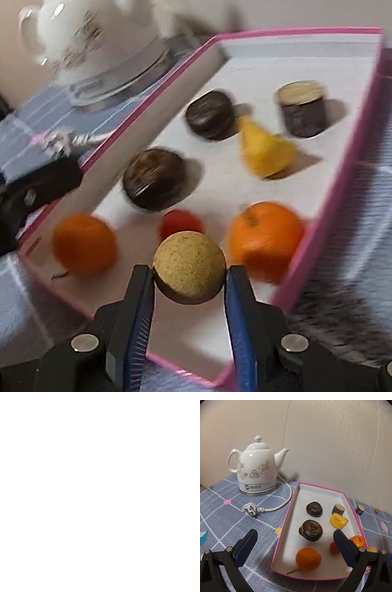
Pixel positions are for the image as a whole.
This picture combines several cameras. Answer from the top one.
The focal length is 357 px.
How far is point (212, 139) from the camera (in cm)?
28.0
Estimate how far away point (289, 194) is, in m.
0.210
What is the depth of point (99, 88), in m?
0.409
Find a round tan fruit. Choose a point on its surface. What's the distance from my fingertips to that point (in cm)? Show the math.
Where the fingertips would meet: pixel (192, 277), depth ~ 12.9 cm
Round tan fruit: pixel (190, 266), depth ~ 11.5 cm
Ahead = object depth - fingertip depth = 11.5 - 12.9 = -1.4 cm
Right of the fingertips ~ -0.1 cm
Down from the fingertips ~ -0.8 cm
Total distance = sqrt(ahead**2 + right**2 + down**2) = sqrt((-1.4)**2 + (-0.1)**2 + (-0.8)**2) = 1.6 cm
